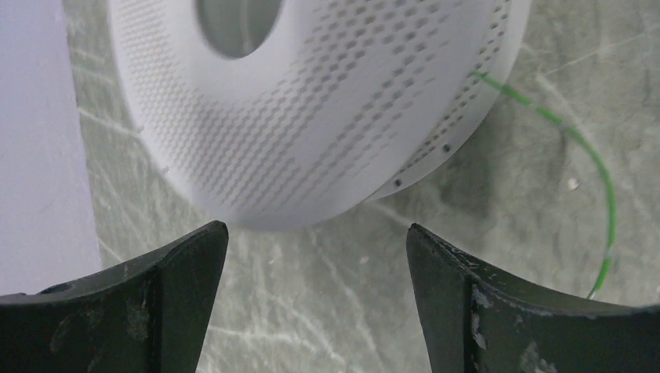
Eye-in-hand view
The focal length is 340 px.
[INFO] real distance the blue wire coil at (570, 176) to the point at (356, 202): not in the image
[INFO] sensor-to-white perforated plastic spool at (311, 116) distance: 0.120 m
